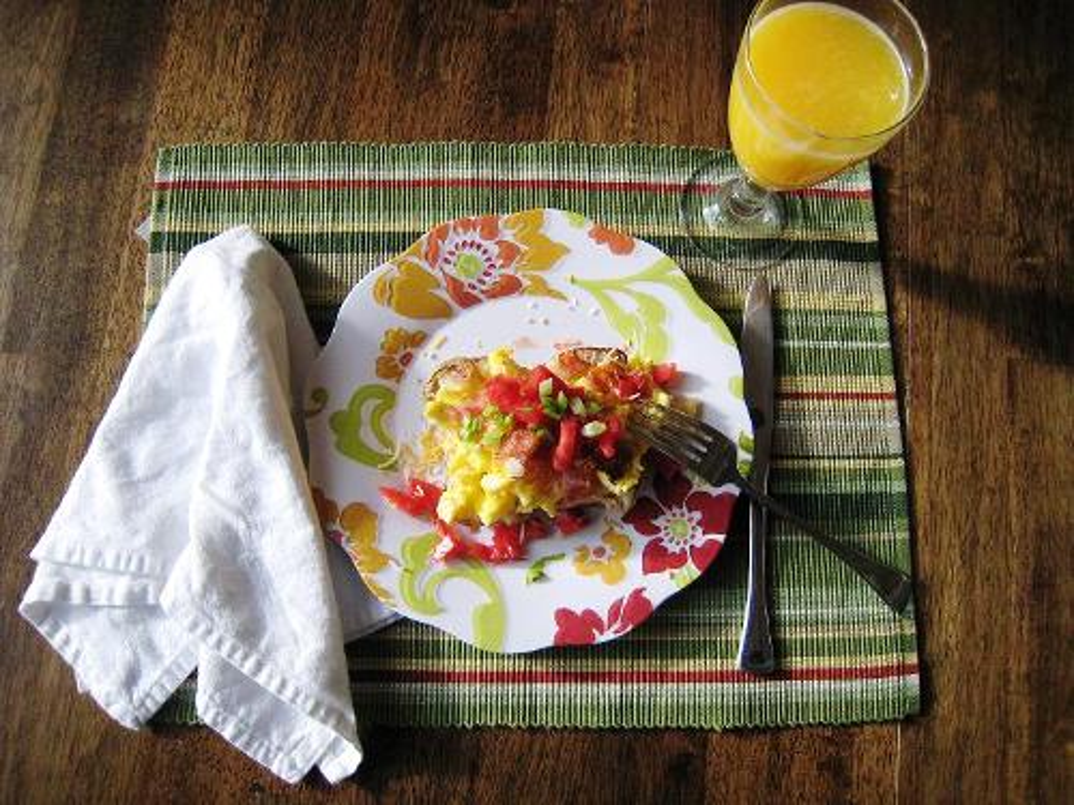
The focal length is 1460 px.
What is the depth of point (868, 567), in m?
0.820
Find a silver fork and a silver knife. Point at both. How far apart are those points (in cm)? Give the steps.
Silver fork: at (724, 469), depth ≈ 81.4 cm
Silver knife: at (761, 415), depth ≈ 85.1 cm
Gap in the image plane ≈ 4.0 cm
Depth gap = 85.1 - 81.4 = 3.7 cm
Straight-line distance = sqrt(gap in the image plane^2 + depth gap^2) = sqrt(4.0^2 + 3.7^2) = 5.4 cm
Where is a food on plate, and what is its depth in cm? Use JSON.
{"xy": [527, 447], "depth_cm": 78.9}
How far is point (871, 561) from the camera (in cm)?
82.0
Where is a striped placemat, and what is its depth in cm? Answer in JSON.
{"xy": [810, 426], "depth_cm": 86.3}
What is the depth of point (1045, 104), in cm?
92.1
